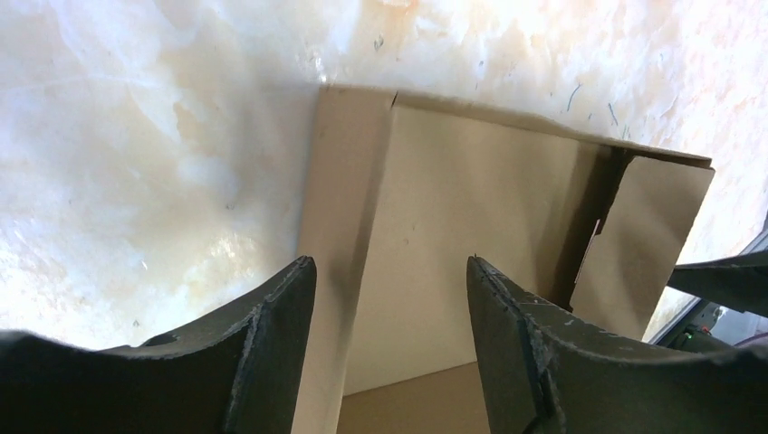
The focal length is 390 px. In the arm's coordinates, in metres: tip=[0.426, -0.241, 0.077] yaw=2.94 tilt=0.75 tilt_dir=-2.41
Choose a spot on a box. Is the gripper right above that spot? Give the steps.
Box: pixel (449, 180)
Going straight down, the gripper lands at: (333, 224)
Offset right in the picture: about 0.072 m
Offset up in the picture: about 0.017 m
Picture right, in the arm's axes = (cos(yaw), sin(yaw)) = (cos(2.94), sin(2.94)) = (-0.980, 0.200)
Picture up, in the arm's axes = (-sin(yaw), cos(yaw)) = (-0.200, -0.980)
Move = offset right * picture right + offset up * picture up = 0.072 * (-0.980, 0.200) + 0.017 * (-0.200, -0.980) = (-0.074, -0.002) m
New position = tip + move = (0.426, -0.241) + (-0.074, -0.002) = (0.352, -0.243) m
Distance to move = sqrt((-0.074)^2 + (-0.002)^2) = 0.074 m
Lined up (within 0.02 m)? 0.074 >= 0.02, so no
